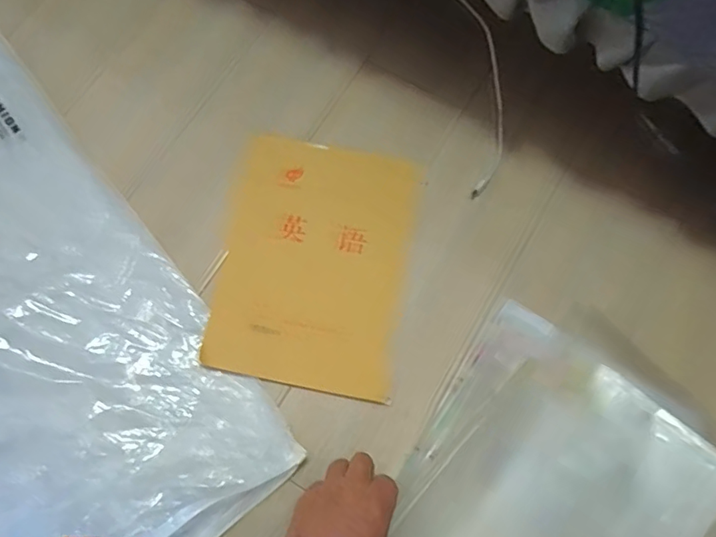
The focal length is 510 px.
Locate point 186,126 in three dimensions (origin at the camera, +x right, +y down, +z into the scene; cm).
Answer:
(-19.8, -16.4, 56.7)

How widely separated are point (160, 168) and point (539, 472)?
491 millimetres

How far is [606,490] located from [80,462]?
0.47 m

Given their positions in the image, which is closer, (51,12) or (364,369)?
(364,369)

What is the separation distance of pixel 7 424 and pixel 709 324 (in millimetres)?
691

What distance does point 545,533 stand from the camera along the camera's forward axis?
0.46 m

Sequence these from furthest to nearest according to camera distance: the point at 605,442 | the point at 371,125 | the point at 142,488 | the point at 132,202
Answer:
the point at 371,125 → the point at 132,202 → the point at 605,442 → the point at 142,488

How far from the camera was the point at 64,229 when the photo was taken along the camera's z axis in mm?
500

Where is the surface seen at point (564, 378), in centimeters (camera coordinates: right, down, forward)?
(19.5, 10.4, 49.9)

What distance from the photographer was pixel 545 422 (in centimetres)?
48.9

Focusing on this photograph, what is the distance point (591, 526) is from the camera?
18.30 inches

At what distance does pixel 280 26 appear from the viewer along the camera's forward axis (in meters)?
0.61

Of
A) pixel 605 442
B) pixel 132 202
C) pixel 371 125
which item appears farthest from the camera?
pixel 371 125

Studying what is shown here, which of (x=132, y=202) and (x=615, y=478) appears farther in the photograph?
(x=132, y=202)

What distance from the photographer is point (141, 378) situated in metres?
0.47

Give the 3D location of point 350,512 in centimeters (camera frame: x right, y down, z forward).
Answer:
(-0.7, 18.5, 38.5)

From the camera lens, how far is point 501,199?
565 mm

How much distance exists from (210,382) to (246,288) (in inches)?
3.90

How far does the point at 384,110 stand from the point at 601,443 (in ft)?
1.34

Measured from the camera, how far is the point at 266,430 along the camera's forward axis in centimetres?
46.9

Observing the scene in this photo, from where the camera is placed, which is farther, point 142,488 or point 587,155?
point 587,155

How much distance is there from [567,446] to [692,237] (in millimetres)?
268

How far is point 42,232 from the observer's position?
0.49m
